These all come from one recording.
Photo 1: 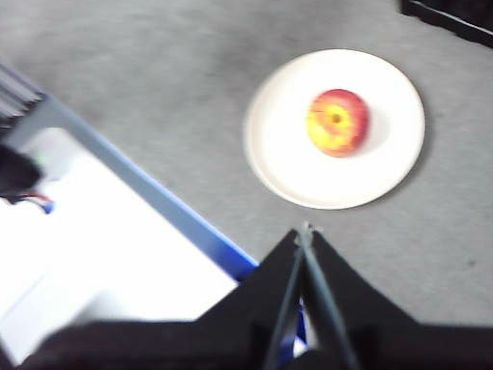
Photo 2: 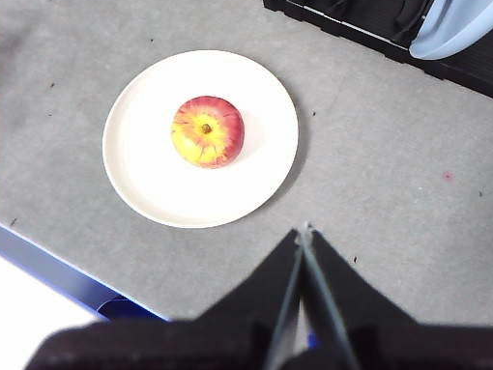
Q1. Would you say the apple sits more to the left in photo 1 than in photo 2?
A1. no

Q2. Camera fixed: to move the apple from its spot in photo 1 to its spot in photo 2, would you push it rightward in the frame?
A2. no

